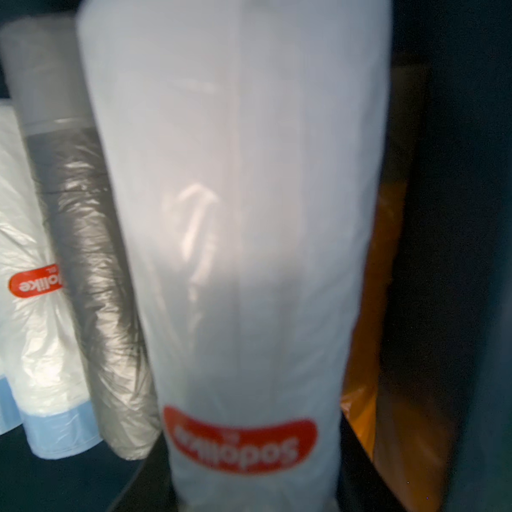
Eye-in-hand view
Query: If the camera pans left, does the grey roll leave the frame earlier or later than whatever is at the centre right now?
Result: later
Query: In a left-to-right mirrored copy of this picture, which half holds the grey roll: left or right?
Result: right
